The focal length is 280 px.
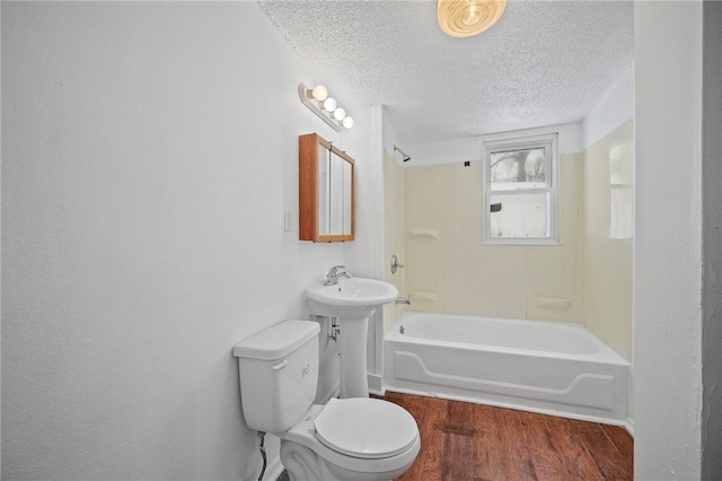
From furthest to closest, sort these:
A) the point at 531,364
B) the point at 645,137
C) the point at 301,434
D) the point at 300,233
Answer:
the point at 531,364
the point at 300,233
the point at 301,434
the point at 645,137

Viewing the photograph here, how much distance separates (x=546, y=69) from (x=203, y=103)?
6.25 feet

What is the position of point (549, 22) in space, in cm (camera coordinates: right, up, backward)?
(89, 103, -132)

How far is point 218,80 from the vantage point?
3.39ft

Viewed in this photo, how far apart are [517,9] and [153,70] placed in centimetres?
147

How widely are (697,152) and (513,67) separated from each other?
5.15ft

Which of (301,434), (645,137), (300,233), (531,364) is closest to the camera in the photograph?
(645,137)

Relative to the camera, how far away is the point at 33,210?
580 millimetres

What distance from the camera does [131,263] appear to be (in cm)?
75

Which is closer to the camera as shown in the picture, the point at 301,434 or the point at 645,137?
the point at 645,137

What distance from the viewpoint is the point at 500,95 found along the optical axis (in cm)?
202

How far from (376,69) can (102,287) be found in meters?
1.70

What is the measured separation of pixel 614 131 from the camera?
1955mm

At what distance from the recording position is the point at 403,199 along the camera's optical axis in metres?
3.02

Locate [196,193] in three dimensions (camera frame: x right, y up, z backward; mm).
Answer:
(-551, 157, -943)

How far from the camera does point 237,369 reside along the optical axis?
44.3 inches

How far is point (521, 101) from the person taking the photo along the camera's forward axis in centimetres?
211

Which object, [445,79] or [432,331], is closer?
[445,79]

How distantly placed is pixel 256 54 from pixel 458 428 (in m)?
2.32

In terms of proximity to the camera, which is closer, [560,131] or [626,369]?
[626,369]

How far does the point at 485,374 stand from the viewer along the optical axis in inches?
79.9

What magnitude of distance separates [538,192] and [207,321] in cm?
293

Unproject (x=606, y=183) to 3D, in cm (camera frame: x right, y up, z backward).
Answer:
(181, 42, -207)
